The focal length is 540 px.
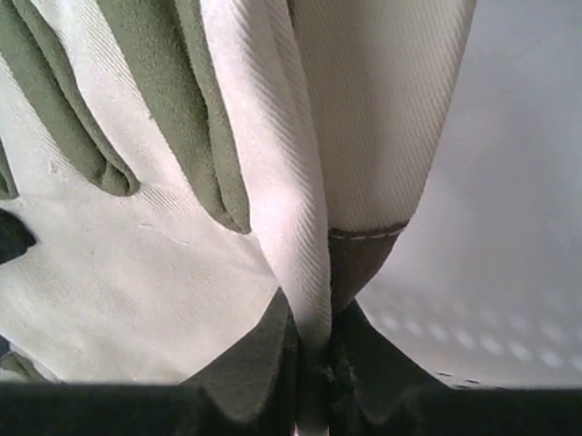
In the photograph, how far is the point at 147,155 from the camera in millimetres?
118

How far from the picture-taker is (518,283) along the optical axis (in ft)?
0.902

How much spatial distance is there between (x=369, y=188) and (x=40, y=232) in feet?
0.327

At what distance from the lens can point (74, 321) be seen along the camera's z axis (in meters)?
0.165

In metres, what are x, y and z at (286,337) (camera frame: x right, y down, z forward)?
(-0.001, 0.023, 0.101)

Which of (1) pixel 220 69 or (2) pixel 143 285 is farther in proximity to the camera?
(2) pixel 143 285

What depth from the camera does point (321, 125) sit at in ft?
0.292

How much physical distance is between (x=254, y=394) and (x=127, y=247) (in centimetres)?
8.5

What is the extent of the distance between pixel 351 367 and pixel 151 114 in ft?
0.201

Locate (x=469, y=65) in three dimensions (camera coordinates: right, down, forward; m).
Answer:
(0.106, -0.090, 0.310)

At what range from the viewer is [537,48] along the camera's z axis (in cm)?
28.8

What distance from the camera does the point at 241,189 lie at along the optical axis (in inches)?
4.05

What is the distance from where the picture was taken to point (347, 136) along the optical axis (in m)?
0.090

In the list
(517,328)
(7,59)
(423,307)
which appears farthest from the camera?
(423,307)

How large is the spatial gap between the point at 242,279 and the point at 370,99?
72 millimetres

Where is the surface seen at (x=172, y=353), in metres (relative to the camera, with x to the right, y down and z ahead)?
(-0.038, 0.043, 0.171)

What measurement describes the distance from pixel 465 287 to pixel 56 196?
8.78 inches

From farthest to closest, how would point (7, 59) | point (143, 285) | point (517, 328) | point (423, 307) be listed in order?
point (423, 307)
point (517, 328)
point (143, 285)
point (7, 59)

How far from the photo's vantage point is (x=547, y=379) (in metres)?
0.259

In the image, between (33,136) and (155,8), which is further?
(33,136)

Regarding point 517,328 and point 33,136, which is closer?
point 33,136

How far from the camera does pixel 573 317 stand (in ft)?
0.841

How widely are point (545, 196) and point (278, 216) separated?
227 mm
